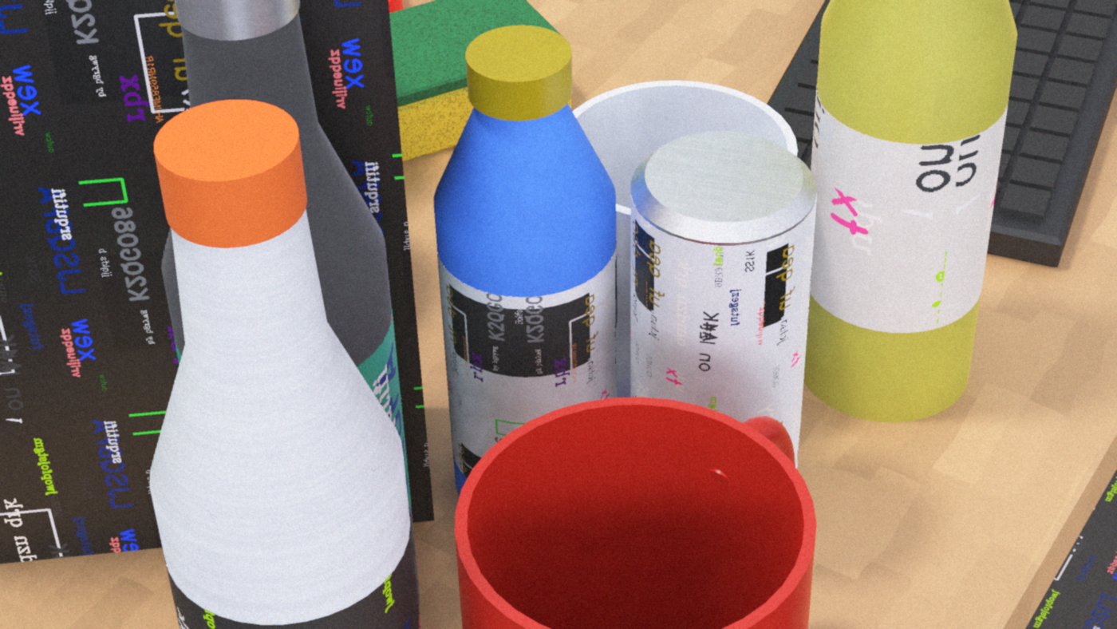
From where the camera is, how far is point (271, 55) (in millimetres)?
484

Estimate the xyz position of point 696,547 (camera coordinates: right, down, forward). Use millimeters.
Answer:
(38, 65, 554)

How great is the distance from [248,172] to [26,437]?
0.771 ft

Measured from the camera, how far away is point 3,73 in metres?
0.528

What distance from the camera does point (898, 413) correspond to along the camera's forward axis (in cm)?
68.0

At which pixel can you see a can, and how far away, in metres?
[722,275], 0.557 metres

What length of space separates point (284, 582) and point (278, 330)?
2.50 inches

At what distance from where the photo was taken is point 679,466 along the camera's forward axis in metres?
0.537

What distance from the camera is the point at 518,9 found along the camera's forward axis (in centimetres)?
83.6

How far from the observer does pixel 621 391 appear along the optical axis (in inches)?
26.64

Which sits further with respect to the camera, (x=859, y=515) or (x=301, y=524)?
(x=859, y=515)

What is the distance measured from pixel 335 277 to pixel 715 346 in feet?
0.389

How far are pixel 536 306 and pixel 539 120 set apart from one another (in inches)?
2.24

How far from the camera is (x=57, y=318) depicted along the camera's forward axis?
581mm

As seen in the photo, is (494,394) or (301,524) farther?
(494,394)

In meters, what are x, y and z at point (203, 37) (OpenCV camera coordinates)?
(-0.085, -0.066, 0.480)

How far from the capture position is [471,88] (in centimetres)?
56.2
